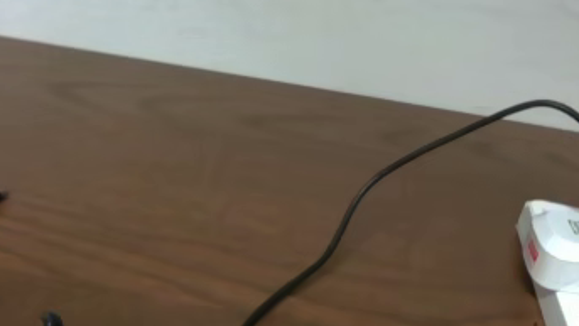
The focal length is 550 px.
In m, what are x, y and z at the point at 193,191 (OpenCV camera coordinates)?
(-0.072, 0.022, 0.425)

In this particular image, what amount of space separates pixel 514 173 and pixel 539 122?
0.431 ft

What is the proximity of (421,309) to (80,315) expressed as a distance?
19.8cm

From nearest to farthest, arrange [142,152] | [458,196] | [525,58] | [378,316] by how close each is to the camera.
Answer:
[378,316], [458,196], [142,152], [525,58]

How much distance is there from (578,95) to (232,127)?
373mm

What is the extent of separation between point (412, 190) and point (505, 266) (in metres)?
0.104

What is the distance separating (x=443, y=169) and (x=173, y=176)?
229 millimetres

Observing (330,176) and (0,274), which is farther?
(330,176)

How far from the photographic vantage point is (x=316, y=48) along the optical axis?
598mm

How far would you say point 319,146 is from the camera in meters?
0.499

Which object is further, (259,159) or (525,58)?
(525,58)

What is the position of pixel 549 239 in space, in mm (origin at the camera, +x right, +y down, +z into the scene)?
(154, 45, 310)

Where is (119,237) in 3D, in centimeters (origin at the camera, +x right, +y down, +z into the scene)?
(-11.2, 5.0, 37.5)

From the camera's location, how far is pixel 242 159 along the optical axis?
0.469 meters

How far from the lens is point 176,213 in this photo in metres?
0.400

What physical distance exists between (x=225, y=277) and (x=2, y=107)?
1.011 feet

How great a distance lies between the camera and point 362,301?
33.3 cm

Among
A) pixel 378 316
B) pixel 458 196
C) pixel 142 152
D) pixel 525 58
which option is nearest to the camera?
pixel 378 316

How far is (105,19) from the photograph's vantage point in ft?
2.056

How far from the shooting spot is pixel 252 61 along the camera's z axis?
0.619 m

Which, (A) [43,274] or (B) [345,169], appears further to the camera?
(B) [345,169]

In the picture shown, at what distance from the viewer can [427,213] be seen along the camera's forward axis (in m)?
0.418

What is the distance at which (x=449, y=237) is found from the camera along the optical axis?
393mm
